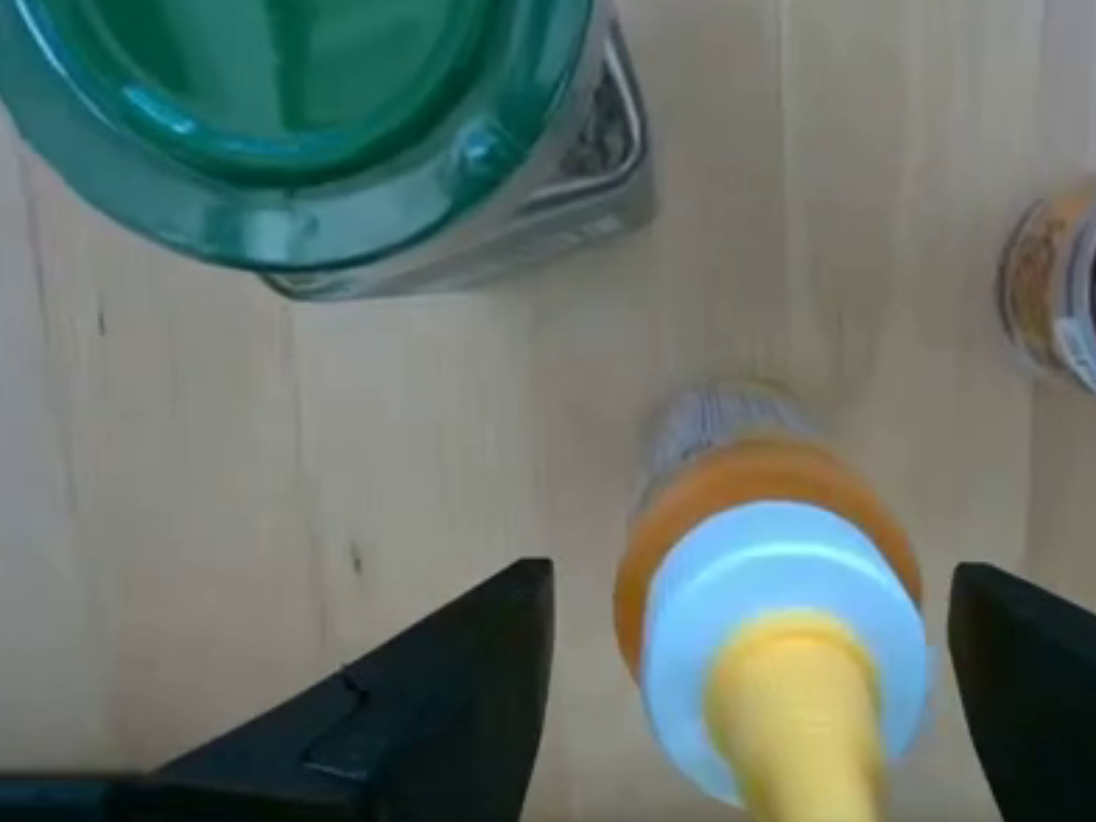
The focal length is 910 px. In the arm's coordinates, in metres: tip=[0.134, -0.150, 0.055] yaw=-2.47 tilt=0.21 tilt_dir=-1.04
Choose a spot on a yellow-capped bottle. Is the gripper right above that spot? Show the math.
Yellow-capped bottle: at (764, 585)
Where the gripper would land: (749, 600)
Gap right in the image ≈ -0.002 m
Gap up in the image ≈ 0.010 m
Image right, in the arm's axes = (cos(yaw), sin(yaw)) = (cos(-2.47), sin(-2.47)) = (-0.783, -0.622)
Image up, in the arm's axes = (-sin(yaw), cos(yaw)) = (0.622, -0.783)
Move = gap right × image right + gap up × image up = -0.002 × (-0.783, -0.622) + 0.010 × (0.622, -0.783) = (0.008, -0.007) m
Goal = tip + move = (0.134, -0.150) + (0.008, -0.007) = (0.142, -0.157) m
Distance to move = √(0.008² + (-0.007)²) = 0.011 m
Lined up (within 0.02 m)? 0.011 < 0.02, so yes
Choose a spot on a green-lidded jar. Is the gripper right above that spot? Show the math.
Green-lidded jar: at (331, 99)
Where the gripper would land: (749, 600)
Gap right in the image ≈ -0.033 m
Gap up in the image ≈ 0.049 m
Image right, in the arm's axes = (cos(yaw), sin(yaw)) = (cos(-2.47), sin(-2.47)) = (-0.783, -0.622)
Image up, in the arm's axes = (-sin(yaw), cos(yaw)) = (0.622, -0.783)
Move = gap right × image right + gap up × image up = -0.033 × (-0.783, -0.622) + 0.049 × (0.622, -0.783) = (0.056, -0.018) m
Goal = tip + move = (0.134, -0.150) + (0.056, -0.018) = (0.190, -0.168) m
Distance to move = √(0.056² + (-0.018)²) = 0.059 m
Lined up (within 0.02 m)? 0.059 ≥ 0.02, so no
